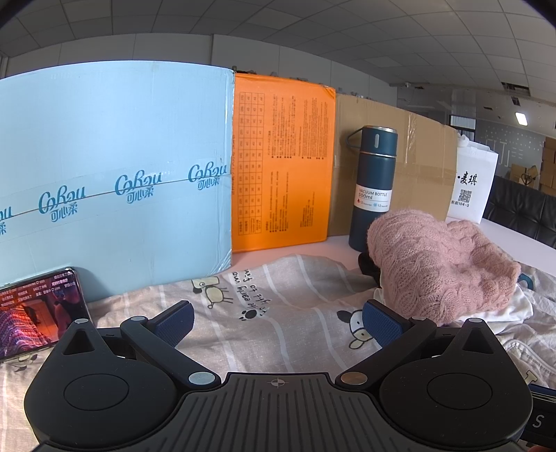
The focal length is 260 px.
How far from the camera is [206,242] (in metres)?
0.323

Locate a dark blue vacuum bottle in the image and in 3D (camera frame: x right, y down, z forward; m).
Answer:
(374, 188), at (0.158, -0.084, 0.405)

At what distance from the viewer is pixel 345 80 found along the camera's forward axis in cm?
435.9

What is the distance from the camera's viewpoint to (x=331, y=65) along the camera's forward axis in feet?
13.381

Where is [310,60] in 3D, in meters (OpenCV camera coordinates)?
(0.569, -3.221, 3.853)

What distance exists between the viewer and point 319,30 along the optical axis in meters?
2.792

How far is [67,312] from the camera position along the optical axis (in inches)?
7.47

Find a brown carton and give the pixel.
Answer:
[410, 167]

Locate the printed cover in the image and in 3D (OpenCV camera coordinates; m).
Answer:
[285, 306], at (0.006, 0.067, 0.252)

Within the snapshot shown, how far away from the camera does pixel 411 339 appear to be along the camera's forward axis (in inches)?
2.95

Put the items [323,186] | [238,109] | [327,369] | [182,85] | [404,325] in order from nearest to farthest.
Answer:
[404,325] < [327,369] < [182,85] < [238,109] < [323,186]

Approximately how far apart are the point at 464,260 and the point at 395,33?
3.797 meters

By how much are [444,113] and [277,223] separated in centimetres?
660.2

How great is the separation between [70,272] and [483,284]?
0.423 meters

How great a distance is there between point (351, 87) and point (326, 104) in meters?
5.183

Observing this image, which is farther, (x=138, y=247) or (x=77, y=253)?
(x=138, y=247)

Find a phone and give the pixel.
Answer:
(38,309)

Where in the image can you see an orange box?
[281, 163]

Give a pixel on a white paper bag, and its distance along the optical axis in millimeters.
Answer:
(472,184), 638 millimeters

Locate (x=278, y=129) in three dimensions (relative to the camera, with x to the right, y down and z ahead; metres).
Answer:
(-0.001, -0.167, 0.374)

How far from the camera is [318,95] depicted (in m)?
0.377

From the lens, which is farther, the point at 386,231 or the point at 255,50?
the point at 255,50

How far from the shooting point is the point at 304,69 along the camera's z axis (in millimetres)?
3875
